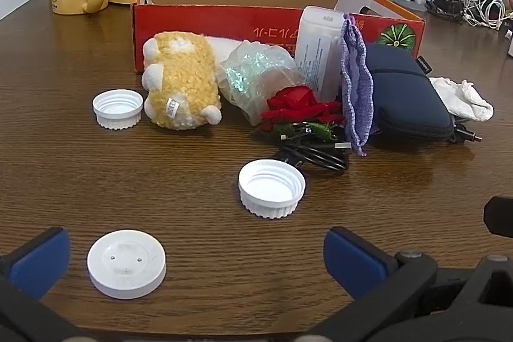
The yellow plush toy at (178, 77) has a width of 5.4 centimeters.
Depth-wise, of the yellow plush toy at (178, 77) and the white round lid at (124, 261), the nearer is the white round lid.
The actual distance between the white round lid at (124, 261) and the yellow plush toy at (178, 77) is close to 14.0 centimeters.
